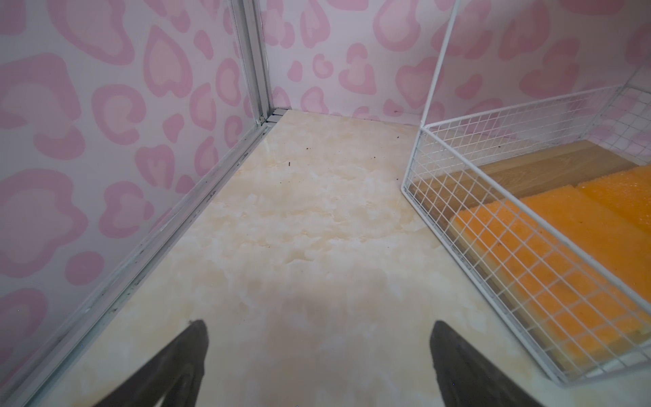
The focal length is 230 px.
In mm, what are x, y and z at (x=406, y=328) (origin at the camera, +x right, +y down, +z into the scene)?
(71, 94, 182)

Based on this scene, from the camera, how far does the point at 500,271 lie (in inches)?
7.13

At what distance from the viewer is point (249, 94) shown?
45.2 cm

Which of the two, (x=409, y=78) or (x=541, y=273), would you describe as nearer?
(x=541, y=273)

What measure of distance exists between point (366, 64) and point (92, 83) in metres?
0.365

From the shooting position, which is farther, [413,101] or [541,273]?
[413,101]

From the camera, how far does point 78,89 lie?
21.3 cm

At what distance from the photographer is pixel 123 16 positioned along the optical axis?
236 mm

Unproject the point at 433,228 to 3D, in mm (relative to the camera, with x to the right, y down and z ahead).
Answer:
(123, 25, 242)

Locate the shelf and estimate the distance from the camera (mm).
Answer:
(534, 163), 295 mm

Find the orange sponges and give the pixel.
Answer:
[580,239]

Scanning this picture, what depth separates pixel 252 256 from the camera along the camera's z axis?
230 mm

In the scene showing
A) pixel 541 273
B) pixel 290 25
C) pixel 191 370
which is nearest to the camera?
pixel 191 370

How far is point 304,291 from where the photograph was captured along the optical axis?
205 millimetres

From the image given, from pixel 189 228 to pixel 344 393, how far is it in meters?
0.213

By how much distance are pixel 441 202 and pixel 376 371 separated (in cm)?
17.3

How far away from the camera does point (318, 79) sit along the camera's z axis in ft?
1.409

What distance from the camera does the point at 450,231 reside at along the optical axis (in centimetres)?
22.5
